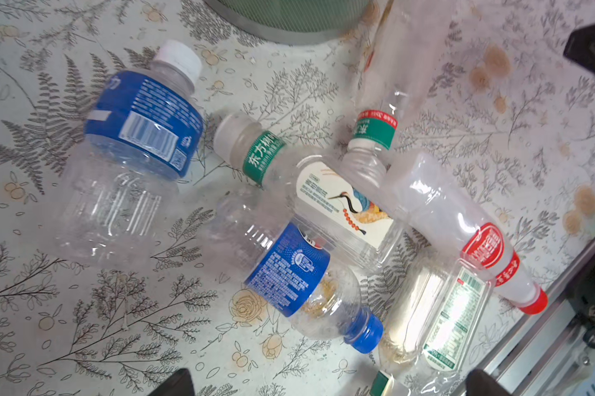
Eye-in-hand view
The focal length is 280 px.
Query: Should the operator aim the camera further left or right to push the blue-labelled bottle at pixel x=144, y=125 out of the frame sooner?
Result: Right.
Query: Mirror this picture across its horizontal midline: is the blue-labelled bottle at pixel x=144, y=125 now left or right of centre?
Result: Left.
